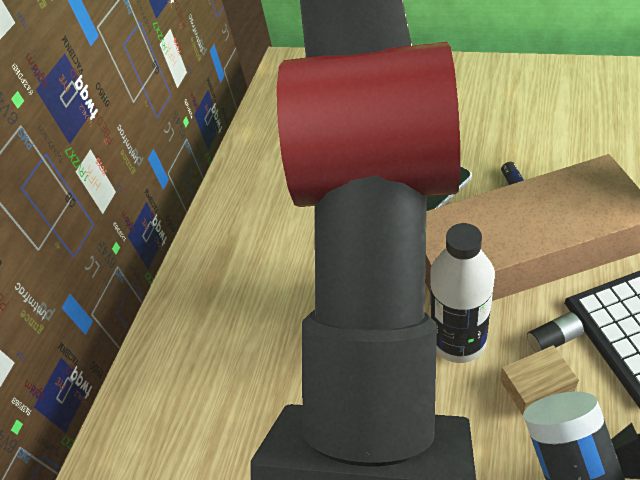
I want to know how far the battery at (555, 332) is from the camera.
(A) 0.883 m (B) 1.740 m (C) 0.629 m (D) 1.239 m
C
Is the bottle at (461, 295) nearer to the point the photo was taken from than the box at (547, 224)?
(A) No (B) Yes
B
I wonder if pixel (327, 326) is further away from the camera than the block at (538, 377).
(A) No (B) Yes
A
